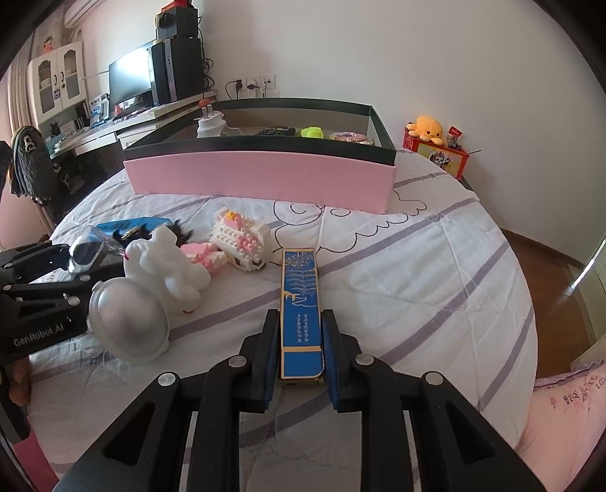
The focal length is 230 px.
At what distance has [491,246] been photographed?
0.528ft

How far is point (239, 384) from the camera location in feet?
0.225

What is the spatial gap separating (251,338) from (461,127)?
1469 millimetres

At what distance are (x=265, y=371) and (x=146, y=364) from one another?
0.077 meters

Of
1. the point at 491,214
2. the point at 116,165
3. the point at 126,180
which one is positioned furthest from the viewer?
the point at 116,165

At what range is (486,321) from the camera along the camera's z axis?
11.2 centimetres

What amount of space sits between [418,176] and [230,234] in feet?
0.762

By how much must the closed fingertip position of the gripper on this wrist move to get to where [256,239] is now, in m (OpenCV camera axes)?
(-0.026, -0.048, 0.006)

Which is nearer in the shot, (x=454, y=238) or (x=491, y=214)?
(x=454, y=238)

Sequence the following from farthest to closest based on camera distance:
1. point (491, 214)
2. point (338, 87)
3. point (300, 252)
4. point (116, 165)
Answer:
1. point (116, 165)
2. point (491, 214)
3. point (338, 87)
4. point (300, 252)

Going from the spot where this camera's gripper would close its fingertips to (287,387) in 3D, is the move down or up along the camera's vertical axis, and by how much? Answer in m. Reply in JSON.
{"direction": "down", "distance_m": 0.022}

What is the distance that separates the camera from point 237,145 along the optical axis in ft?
0.562

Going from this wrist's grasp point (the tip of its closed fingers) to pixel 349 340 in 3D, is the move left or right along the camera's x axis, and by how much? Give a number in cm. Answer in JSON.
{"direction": "right", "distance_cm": 2.0}

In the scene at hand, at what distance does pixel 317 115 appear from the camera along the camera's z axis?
0.332 m

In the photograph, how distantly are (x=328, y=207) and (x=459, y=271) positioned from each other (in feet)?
0.390

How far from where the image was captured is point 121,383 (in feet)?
0.283

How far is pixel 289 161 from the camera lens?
0.568 feet

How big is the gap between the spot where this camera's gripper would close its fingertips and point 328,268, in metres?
0.039

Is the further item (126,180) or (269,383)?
(126,180)

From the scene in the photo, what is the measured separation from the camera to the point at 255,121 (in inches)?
13.95

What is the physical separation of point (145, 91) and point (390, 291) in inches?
64.41

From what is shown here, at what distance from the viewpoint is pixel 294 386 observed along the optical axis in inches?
3.77

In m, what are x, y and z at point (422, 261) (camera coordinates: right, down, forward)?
(0.088, 0.002, 0.148)

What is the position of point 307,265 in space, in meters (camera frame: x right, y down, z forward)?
(0.005, 0.004, 0.134)

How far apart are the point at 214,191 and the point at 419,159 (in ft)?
0.914

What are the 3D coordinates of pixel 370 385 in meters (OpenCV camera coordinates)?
(0.022, 0.039, 0.063)

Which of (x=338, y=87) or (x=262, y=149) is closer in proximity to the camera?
(x=262, y=149)
